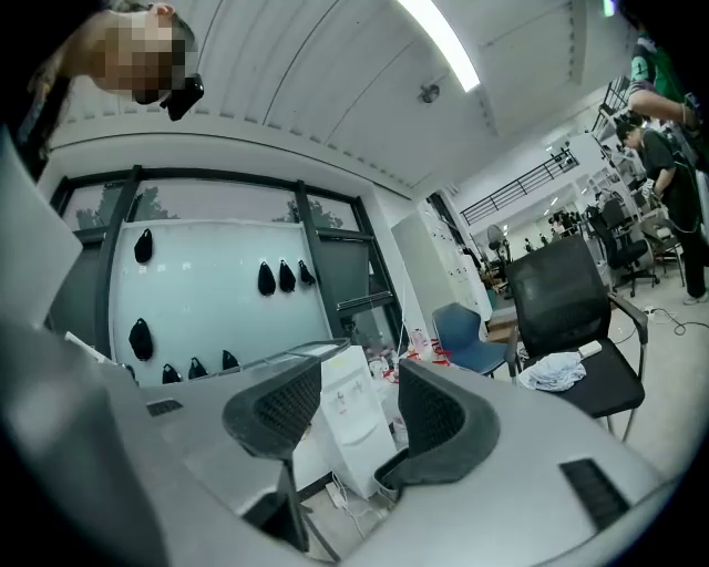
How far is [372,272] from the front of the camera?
6.726 feet

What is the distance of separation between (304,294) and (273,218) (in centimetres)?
79.5

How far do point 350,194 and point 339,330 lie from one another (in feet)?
6.043

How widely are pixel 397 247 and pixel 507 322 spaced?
181.7 centimetres

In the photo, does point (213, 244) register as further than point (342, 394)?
Yes

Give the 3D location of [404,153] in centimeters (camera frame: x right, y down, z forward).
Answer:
(71.3, -177.7, 204.6)

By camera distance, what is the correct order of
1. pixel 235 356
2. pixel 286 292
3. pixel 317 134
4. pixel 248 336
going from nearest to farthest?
pixel 235 356 → pixel 248 336 → pixel 286 292 → pixel 317 134

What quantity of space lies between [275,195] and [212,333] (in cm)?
143.7

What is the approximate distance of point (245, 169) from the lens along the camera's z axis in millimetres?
1315

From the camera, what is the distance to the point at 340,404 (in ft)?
2.087

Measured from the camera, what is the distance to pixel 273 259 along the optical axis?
133.5 centimetres

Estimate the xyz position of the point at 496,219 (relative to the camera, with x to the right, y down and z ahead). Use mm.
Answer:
(5390, -2169, 5095)

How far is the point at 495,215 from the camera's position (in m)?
5.095

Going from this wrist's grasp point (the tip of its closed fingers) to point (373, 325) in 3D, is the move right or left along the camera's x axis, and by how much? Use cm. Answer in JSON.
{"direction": "right", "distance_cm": 22.4}

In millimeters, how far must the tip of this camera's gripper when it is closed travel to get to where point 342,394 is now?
725

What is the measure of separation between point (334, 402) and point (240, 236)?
136.4cm

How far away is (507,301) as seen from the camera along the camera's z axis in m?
2.294

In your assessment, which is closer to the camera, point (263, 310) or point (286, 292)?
point (263, 310)

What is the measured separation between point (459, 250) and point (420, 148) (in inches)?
62.51

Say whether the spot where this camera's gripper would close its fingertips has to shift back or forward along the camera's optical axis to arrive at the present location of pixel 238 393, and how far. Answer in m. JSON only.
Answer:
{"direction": "back", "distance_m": 0.058}

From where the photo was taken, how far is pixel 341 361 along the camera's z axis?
710 millimetres

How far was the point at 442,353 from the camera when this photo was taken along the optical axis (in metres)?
1.062

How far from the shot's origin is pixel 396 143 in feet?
6.083

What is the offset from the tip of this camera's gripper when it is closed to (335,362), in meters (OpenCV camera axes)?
(-0.082, 0.327, 0.582)

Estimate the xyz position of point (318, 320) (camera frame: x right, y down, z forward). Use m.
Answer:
(-0.317, 0.378, 1.398)

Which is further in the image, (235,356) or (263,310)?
(263,310)

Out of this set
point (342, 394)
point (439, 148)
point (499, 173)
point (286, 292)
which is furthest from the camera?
point (499, 173)
